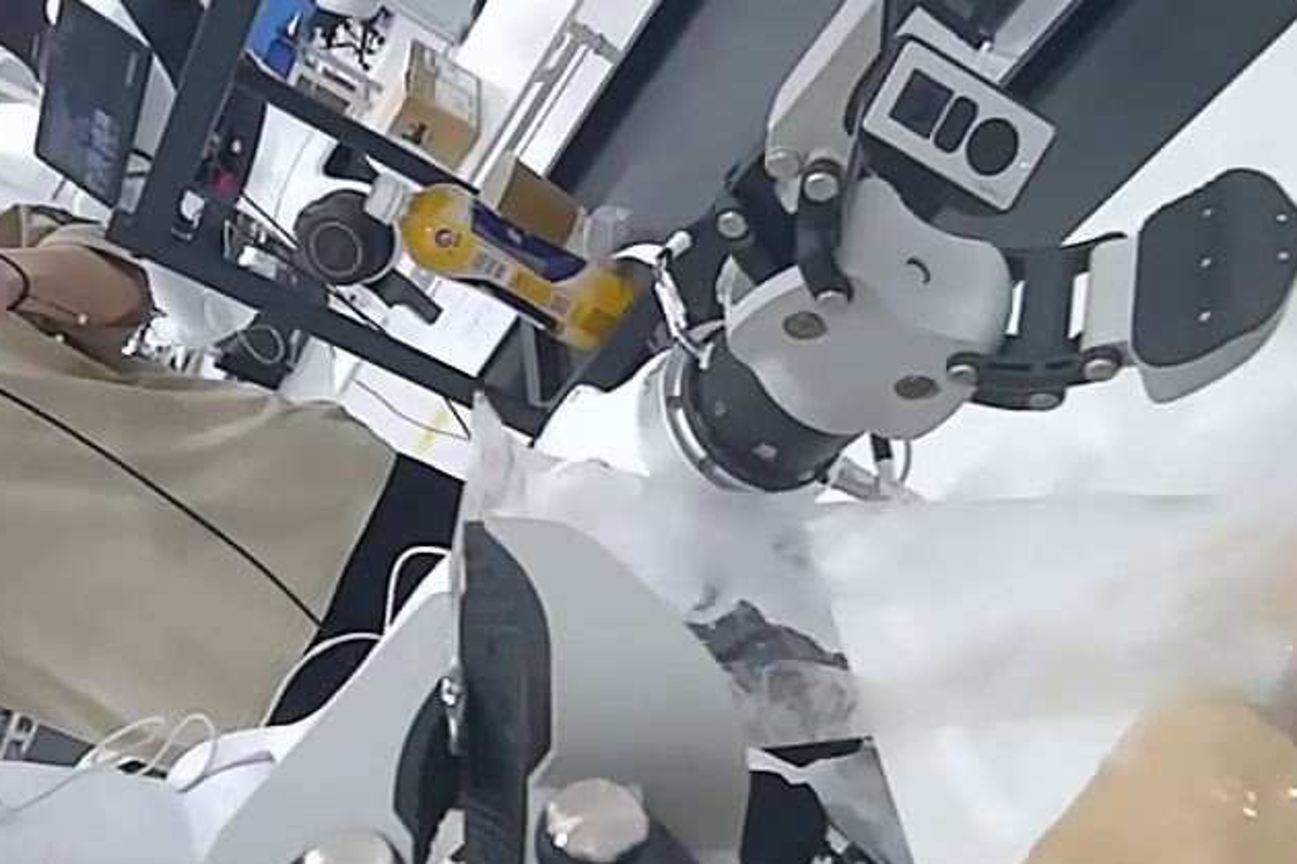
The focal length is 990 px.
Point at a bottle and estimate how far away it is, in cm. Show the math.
Location: (446, 229)
Endpoints: (407, 208), (618, 321)
Span in pixels = √((618 - 407)² + (321 - 208)²) = 239 px
True span ≈ 16.8 cm
Distance = focal length · true span / span in pixels = 990 · 16.8 / 239 = 69.6 cm
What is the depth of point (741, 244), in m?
0.274
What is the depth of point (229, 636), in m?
0.788
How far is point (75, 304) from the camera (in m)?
0.774
